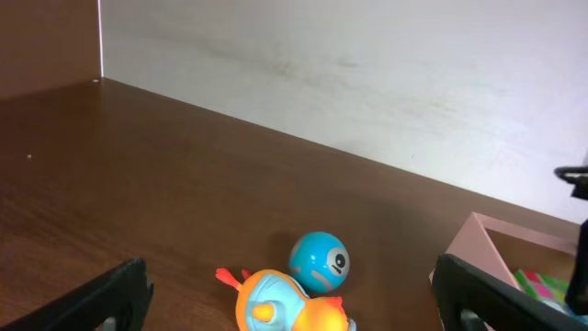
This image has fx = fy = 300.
In this image, the depth of the point at (x=188, y=122) is roughly 0.569m.
Looking at the point at (x=235, y=103) and the point at (x=242, y=179), the one further back is the point at (x=235, y=103).
The camera sees the point at (x=525, y=287) at a depth of 0.300m.
In camera coordinates, the point at (x=200, y=270) has a depth of 0.291m.
The scene depth at the point at (x=218, y=297) is 0.271m.
Along the camera's viewing axis, the point at (x=70, y=36) is 0.594m out.
